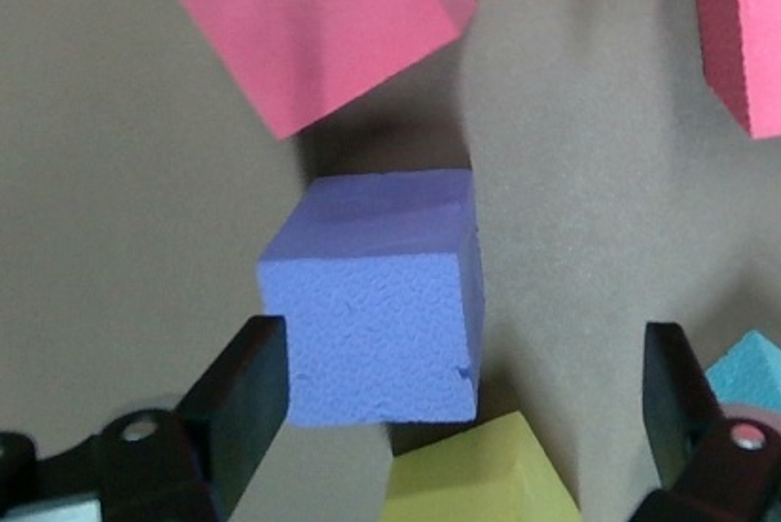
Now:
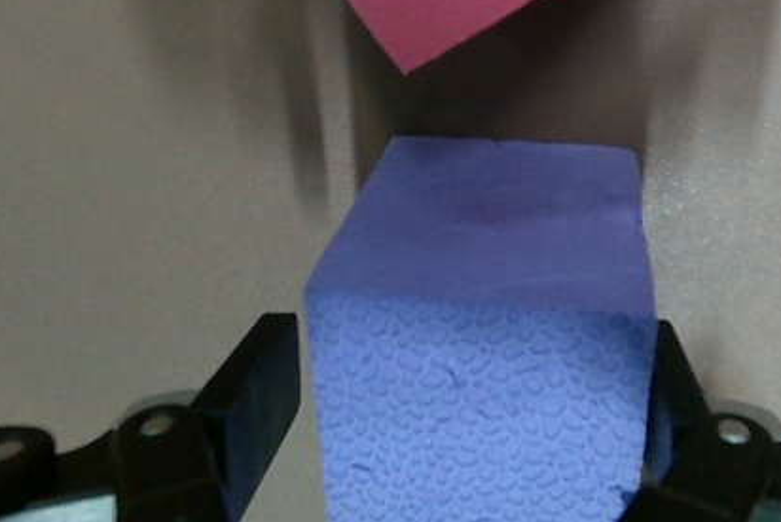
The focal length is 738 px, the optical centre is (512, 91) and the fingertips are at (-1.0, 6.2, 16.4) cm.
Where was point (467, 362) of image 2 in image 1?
[355, 296]
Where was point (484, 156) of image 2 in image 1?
[371, 183]
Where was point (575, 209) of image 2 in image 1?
[422, 206]
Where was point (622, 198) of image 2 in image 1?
[453, 198]
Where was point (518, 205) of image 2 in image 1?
[387, 207]
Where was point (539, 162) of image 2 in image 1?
[404, 183]
